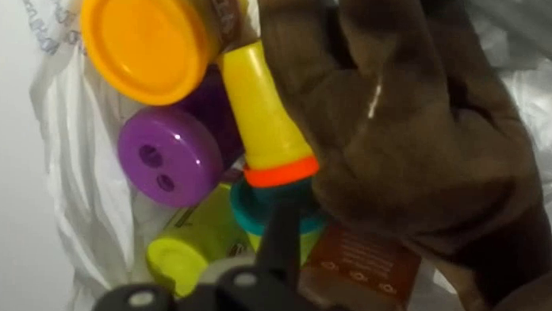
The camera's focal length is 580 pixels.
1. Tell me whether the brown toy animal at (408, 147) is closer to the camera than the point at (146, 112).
Yes
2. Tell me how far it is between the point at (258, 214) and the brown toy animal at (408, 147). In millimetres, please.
102
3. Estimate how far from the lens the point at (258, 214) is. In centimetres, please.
25.7
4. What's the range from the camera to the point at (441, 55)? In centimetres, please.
19.9
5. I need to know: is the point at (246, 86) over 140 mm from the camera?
Yes
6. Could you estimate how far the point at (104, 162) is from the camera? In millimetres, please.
256
